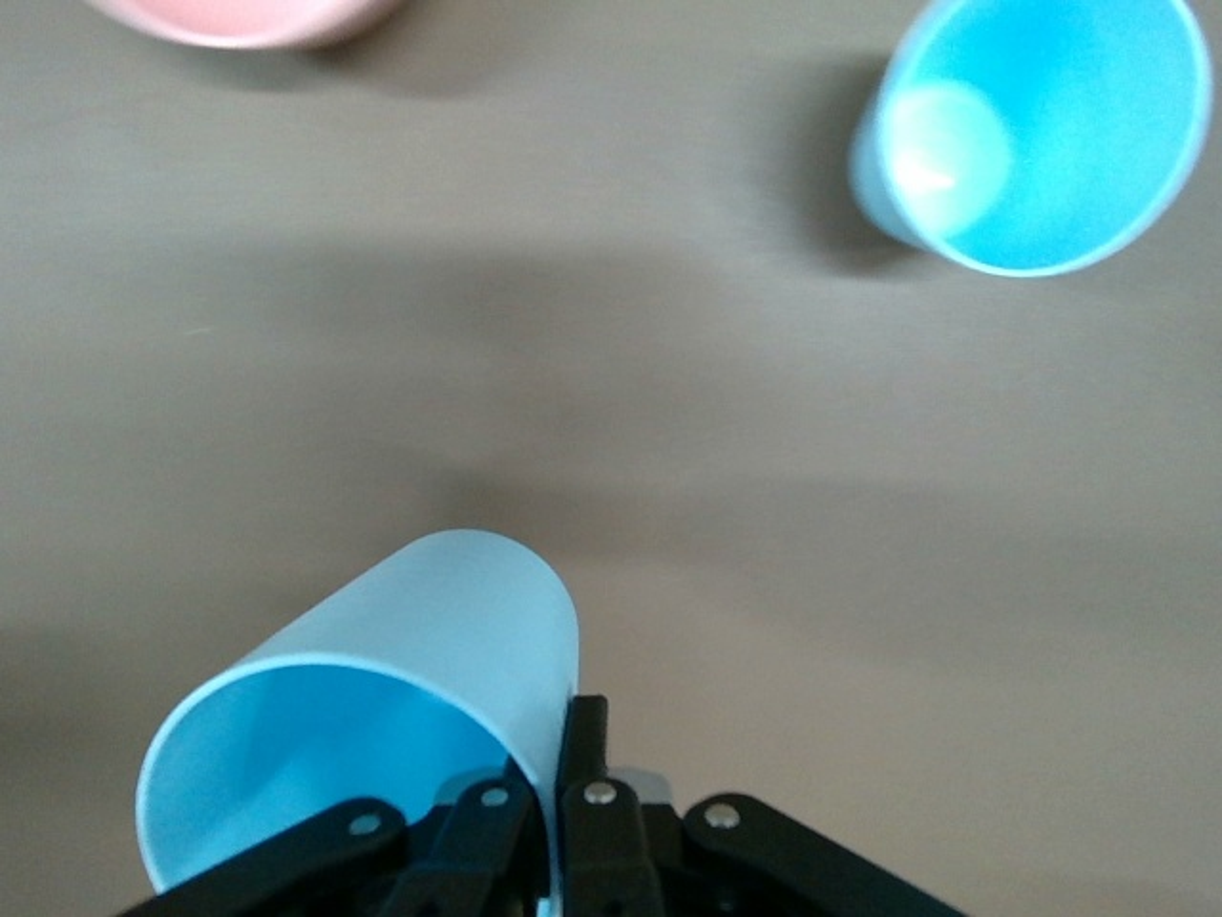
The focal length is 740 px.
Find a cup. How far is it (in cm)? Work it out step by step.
Location: (430, 673)
Edge pixels: (174, 708), (563, 716)
Span in pixels = sqrt((563 - 174)**2 + (716 - 708)**2) = 389 px
Actual span ~ 7.2 cm
Depth = focal length * actual span / span in pixels = 740 * 7.2 / 389 = 13.7 cm
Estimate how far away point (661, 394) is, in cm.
29.7
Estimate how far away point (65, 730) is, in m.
0.365
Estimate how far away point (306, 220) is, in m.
0.292
